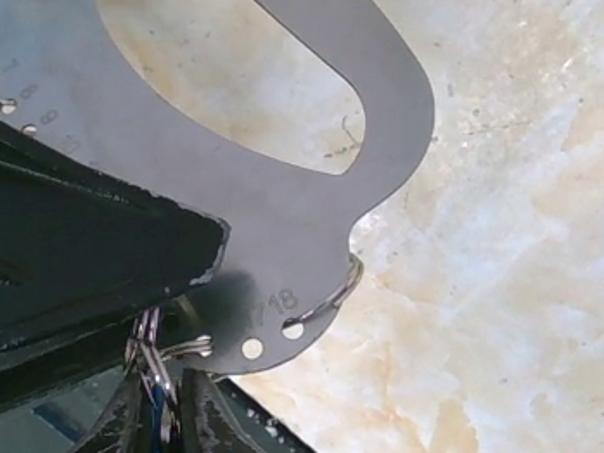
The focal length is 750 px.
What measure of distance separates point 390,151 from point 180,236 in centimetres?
10.0

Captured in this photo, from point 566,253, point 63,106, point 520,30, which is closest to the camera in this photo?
point 63,106

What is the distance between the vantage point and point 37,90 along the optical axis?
17.9 centimetres

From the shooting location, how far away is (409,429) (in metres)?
0.270

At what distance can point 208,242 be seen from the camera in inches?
5.23

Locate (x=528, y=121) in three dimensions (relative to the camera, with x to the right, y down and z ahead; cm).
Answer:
(6.2, -2.9, 22.3)

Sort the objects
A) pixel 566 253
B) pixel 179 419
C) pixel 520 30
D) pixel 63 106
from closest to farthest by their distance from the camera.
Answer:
pixel 179 419, pixel 63 106, pixel 520 30, pixel 566 253

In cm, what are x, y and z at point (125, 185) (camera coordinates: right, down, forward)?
(-3.2, -0.7, 13.1)

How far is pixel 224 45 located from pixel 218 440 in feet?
0.471

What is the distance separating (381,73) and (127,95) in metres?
0.072

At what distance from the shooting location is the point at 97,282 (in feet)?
0.397

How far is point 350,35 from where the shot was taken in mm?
214

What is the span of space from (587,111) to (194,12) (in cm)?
11.2

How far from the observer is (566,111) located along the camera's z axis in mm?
221

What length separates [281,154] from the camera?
0.759 feet

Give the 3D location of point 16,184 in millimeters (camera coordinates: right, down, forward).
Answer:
(-50, -7, 125)

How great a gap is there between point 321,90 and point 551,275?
0.091 m

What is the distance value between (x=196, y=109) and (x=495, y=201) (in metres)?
0.093

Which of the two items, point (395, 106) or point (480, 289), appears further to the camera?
point (480, 289)

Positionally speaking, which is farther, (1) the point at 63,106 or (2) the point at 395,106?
(2) the point at 395,106

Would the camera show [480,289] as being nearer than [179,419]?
No

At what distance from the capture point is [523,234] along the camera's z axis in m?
0.237

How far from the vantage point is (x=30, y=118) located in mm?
175
